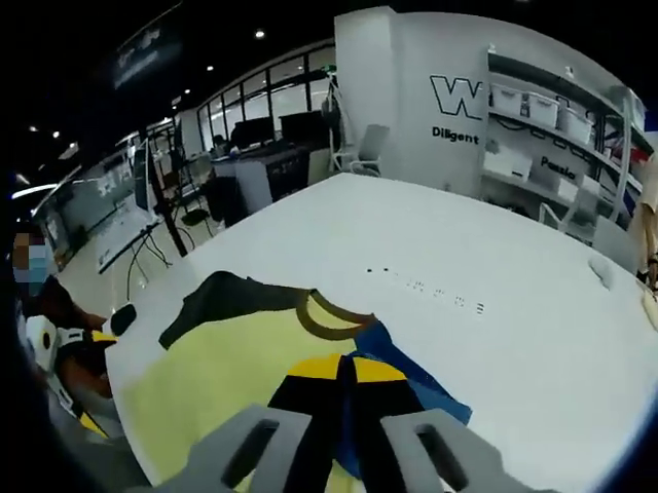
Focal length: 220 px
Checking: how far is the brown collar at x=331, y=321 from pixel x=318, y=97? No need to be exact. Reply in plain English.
A straight line from the brown collar at x=331, y=321 to pixel x=318, y=97 would be 367 centimeters long.

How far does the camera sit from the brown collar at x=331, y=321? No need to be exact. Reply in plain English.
The brown collar at x=331, y=321 has a depth from the camera of 33 centimeters.

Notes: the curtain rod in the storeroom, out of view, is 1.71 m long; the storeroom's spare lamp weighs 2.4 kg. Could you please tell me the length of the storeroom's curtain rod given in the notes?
The curtain rod in the storeroom is 1.71 m long.

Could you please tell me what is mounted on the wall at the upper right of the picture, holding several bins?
White shelves

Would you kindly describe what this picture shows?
A gripper with yellow and black tips reaches over a yellow shirt with dark and blue sleeves laid out on a white table, in an office-like room with chairs, desks and shelves.

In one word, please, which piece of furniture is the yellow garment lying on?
Table

